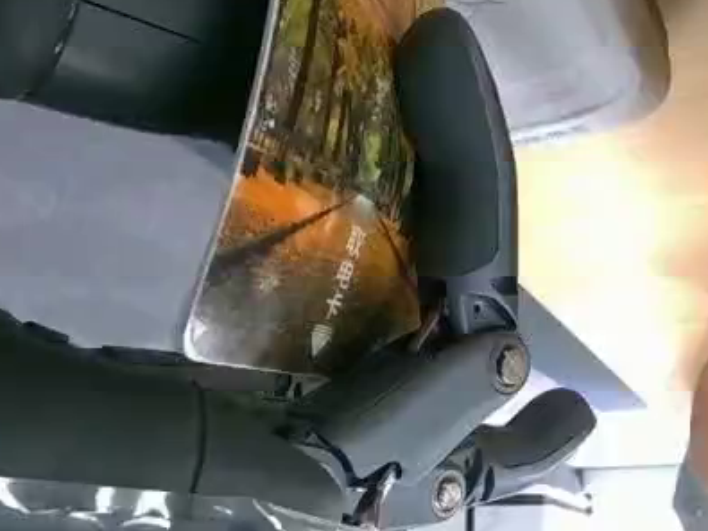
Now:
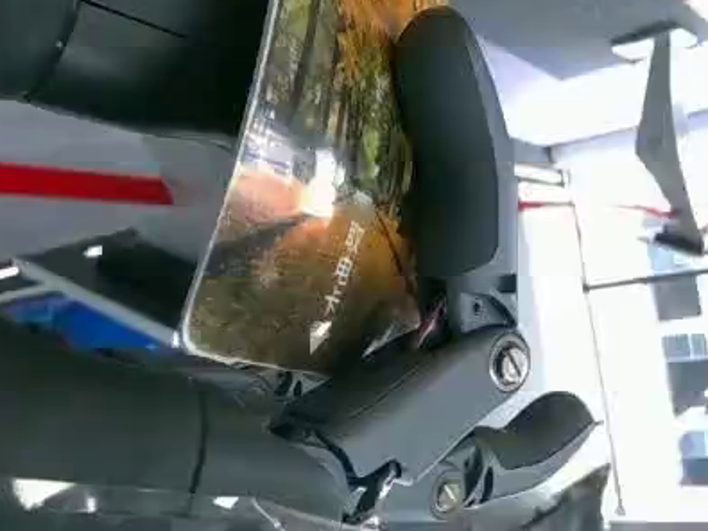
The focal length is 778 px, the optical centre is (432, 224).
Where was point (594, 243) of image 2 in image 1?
out of view
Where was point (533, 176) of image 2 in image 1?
[560, 498]
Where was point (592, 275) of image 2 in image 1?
out of view
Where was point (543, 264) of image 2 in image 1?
out of view
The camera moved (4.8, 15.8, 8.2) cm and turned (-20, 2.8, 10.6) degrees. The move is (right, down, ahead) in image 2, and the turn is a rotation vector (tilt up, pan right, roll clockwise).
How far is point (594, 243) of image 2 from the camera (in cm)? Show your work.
Same point in image 1: out of view, so can't triangulate
Depth ≈ 696.3 cm
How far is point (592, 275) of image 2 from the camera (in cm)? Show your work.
Same point in image 1: out of view, so can't triangulate
Depth ≈ 694.2 cm
